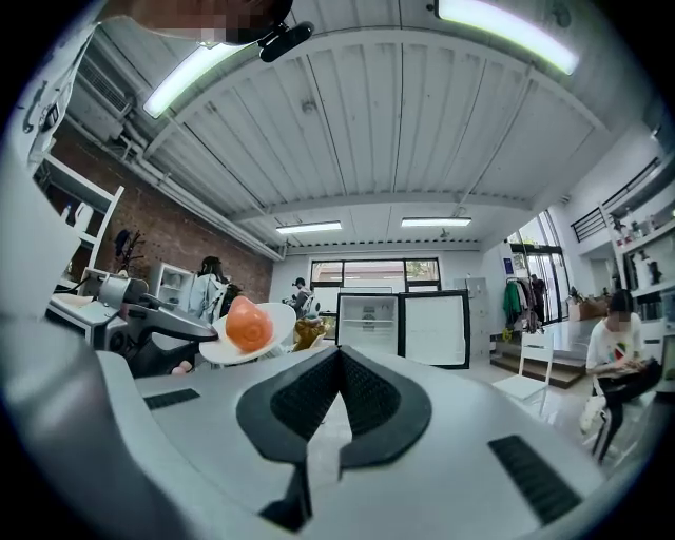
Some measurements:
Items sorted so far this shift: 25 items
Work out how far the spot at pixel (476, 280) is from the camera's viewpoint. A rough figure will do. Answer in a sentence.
The distance between the lens and the spot at pixel (476, 280) is 3.2 metres.
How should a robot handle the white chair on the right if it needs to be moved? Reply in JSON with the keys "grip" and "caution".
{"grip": "hold it firmly by the backrest", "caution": "keep it upright and clear of the seated person nearby"}
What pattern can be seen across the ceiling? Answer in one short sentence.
The ceiling has long parallel ridges running across its white panels.
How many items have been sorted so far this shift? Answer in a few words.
25 items
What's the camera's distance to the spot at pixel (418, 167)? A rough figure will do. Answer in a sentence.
In this image, the depth of the spot at pixel (418, 167) is roughly 1.7 metres.
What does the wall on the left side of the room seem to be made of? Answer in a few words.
Reddish-brown brick
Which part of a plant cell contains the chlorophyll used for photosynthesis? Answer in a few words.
The chloroplast
